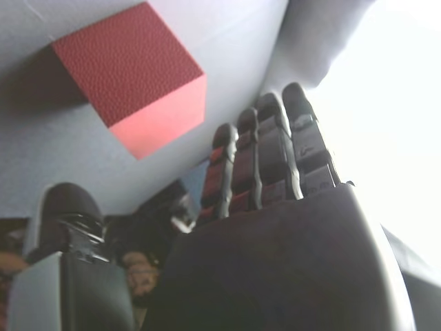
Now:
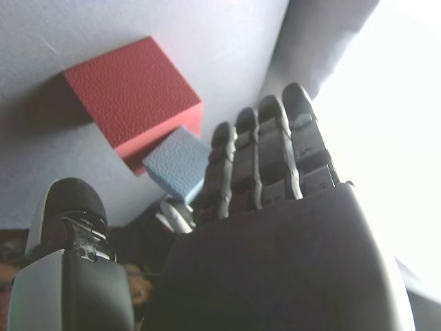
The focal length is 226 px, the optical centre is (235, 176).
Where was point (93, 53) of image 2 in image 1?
[83, 21]
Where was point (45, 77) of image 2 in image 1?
[32, 49]
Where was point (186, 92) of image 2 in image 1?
[187, 63]
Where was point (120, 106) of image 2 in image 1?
[115, 80]
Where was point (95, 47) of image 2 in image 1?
[85, 14]
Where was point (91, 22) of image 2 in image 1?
out of view
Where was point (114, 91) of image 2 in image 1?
[108, 63]
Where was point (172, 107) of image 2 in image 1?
[172, 81]
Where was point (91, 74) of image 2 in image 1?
[82, 45]
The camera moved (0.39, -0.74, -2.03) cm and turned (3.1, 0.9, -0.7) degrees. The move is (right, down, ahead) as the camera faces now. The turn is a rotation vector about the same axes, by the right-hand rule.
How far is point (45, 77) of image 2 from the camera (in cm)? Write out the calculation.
Match in image 1: (32, 49)
Lens distortion: too large to triangulate
Depth by eye ≈ 22.2 cm
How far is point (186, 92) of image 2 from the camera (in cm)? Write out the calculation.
Match in image 1: (187, 63)
Lens distortion: small
Without the rotation = (187, 63) rotated by (-3.1, -0.9, 0.7) degrees = (186, 77)
Shift in y = 77 - 92 = -15 px
Pixels from centre = 77 - 176 = -99 px
Depth = (focal length · move down - pixels from centre · move ahead) / shift = (226 · (-0.74) - (-99) · (-2.03)) / (-15) = (-167.24 - 200.97) / (-15) = -368.21 / (-15) = 24.5 cm
